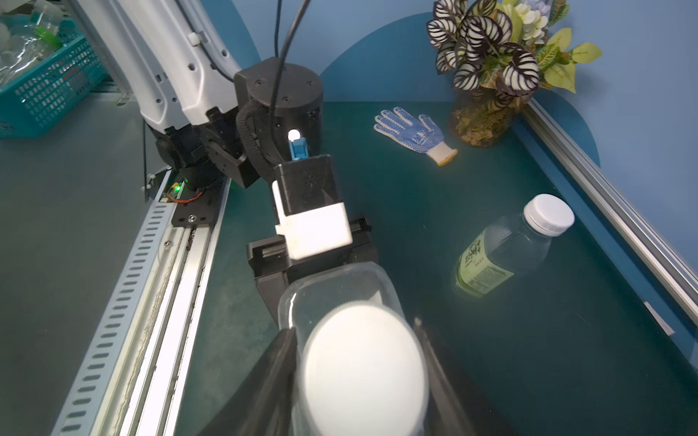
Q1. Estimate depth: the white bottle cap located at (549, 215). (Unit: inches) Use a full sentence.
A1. The white bottle cap located at (549, 215) lies at roughly 10.1in from the camera.

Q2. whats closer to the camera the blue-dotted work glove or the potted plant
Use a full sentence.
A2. When the blue-dotted work glove and the potted plant are compared by distance to the camera, the closer is the potted plant.

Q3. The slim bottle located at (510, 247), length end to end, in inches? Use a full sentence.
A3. A ruler laid along the slim bottle located at (510, 247) would read about 6.9in.

